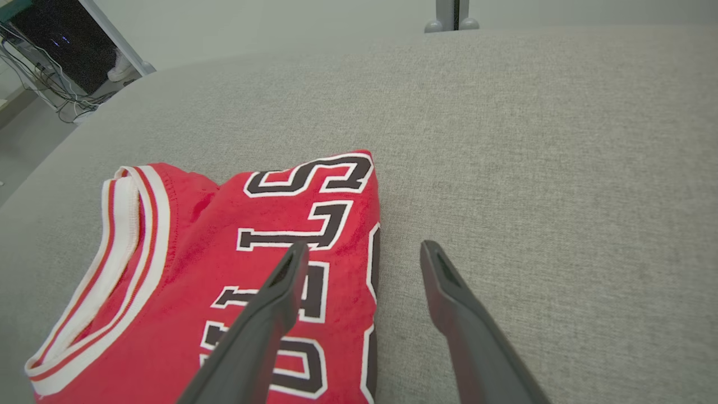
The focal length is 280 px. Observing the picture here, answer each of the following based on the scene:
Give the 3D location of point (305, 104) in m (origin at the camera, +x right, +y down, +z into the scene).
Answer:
(-0.050, -0.094, 0.270)

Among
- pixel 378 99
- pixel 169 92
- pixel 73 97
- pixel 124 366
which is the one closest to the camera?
pixel 124 366

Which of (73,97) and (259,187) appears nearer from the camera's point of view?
(259,187)

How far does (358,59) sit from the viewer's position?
30.0cm

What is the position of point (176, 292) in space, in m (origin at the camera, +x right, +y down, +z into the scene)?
(-0.101, 0.051, 0.151)

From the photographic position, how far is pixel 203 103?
337mm

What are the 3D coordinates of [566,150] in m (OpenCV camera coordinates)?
(0.130, -0.031, 0.168)

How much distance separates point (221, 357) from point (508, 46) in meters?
0.315

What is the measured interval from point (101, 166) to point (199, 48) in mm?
690

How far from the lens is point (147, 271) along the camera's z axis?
17.0 centimetres

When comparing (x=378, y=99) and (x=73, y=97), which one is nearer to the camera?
(x=378, y=99)

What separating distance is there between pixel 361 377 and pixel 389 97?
0.212m

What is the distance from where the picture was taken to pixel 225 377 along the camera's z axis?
0.056m

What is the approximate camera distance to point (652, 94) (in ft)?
0.599

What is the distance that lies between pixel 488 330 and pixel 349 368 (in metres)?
0.070

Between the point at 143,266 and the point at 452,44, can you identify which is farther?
the point at 452,44

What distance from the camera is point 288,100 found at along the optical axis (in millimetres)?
284

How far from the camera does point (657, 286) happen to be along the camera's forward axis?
117 mm

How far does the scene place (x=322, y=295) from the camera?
0.394ft

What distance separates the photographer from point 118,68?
4.467ft

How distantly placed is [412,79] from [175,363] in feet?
0.869

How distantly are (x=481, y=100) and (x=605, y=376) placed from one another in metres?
0.185

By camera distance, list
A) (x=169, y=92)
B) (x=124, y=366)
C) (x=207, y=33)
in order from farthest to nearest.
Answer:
(x=207, y=33) → (x=169, y=92) → (x=124, y=366)
